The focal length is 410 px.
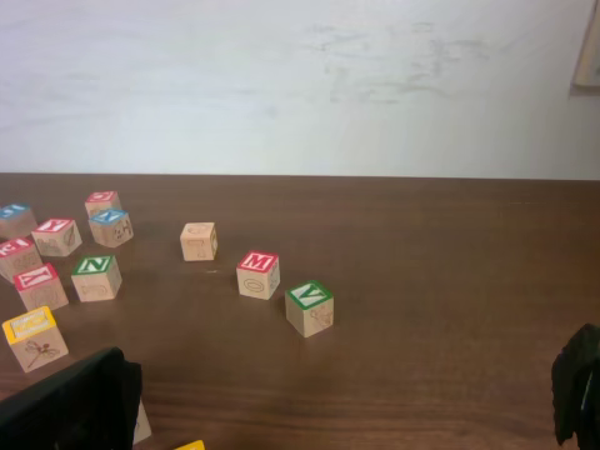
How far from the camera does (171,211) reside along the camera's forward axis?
53.4cm

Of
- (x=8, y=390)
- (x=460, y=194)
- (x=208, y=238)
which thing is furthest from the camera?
(x=460, y=194)

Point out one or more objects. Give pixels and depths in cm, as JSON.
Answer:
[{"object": "green cube", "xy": [309, 308], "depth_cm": 32.2}]

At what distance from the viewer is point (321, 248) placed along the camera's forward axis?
44.9 cm

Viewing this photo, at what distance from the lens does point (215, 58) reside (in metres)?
0.552

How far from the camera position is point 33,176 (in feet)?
2.115

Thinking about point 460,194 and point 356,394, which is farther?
point 460,194

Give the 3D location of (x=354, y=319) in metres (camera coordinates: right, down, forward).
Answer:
(0.048, 0.082, 0.349)

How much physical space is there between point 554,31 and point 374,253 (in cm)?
37.7

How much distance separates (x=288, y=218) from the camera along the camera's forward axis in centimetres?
51.2

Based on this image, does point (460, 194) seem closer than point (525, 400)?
No

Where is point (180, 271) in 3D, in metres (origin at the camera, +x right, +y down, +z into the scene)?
(-0.120, 0.048, 0.421)

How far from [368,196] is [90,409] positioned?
50.0cm

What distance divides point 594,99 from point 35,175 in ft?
2.719

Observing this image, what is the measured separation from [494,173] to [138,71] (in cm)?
53.4

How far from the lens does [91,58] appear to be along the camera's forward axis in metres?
0.565

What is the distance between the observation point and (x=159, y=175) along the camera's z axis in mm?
639

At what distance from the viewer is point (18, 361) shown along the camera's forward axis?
0.325 metres
